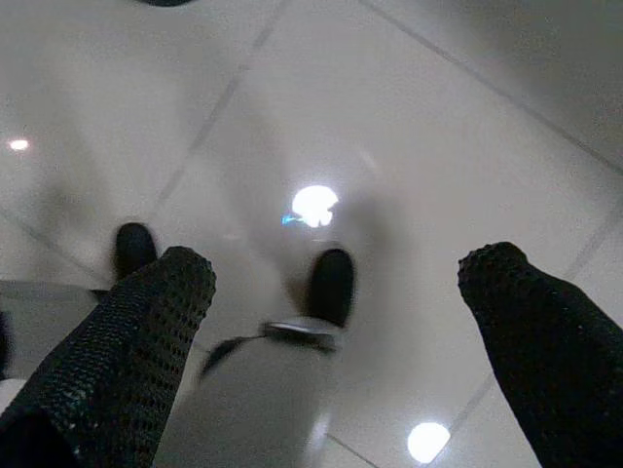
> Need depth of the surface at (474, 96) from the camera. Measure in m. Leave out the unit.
0.523
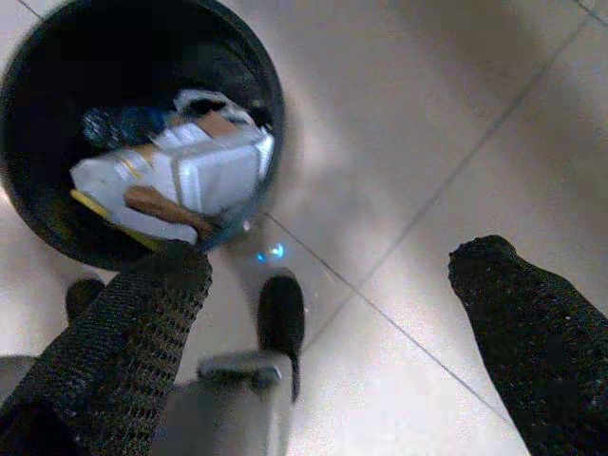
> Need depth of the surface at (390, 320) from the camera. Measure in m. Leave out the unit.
0.552
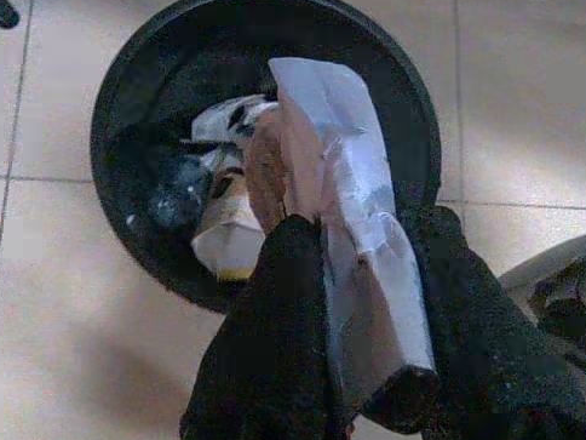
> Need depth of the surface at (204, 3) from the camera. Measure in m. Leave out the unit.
0.369
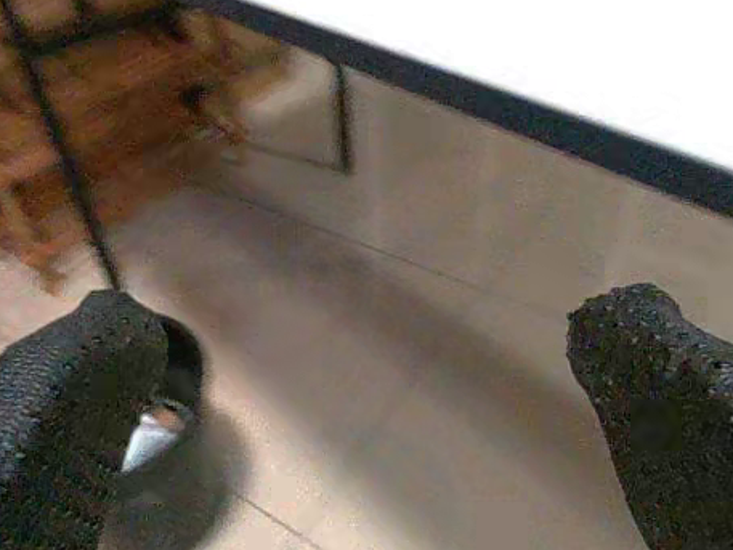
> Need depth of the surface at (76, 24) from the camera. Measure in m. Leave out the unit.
0.891
